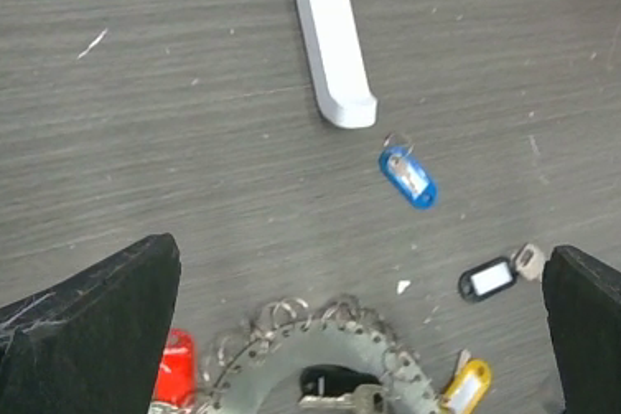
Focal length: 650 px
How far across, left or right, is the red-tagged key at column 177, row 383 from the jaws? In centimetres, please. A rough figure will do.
10 to the left
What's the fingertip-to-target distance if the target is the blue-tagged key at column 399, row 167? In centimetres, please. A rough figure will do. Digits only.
29
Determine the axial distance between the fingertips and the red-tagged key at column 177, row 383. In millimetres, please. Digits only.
56
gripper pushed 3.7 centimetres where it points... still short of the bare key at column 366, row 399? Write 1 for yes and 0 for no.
1
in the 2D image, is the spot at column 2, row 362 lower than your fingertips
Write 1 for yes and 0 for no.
1
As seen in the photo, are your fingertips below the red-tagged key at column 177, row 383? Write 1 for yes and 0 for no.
0
